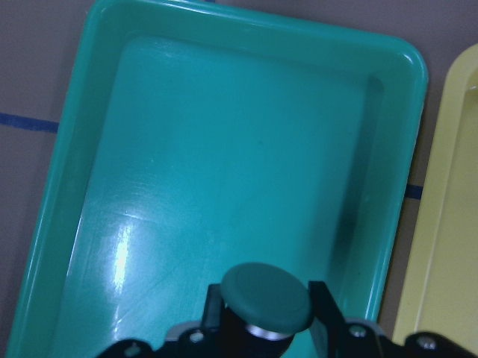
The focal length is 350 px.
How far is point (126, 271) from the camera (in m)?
0.271
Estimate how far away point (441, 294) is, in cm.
25.2
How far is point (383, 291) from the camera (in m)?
0.236
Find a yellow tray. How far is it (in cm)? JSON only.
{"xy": [438, 302], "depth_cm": 25.2}
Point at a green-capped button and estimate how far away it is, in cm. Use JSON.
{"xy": [261, 292], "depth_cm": 13.8}
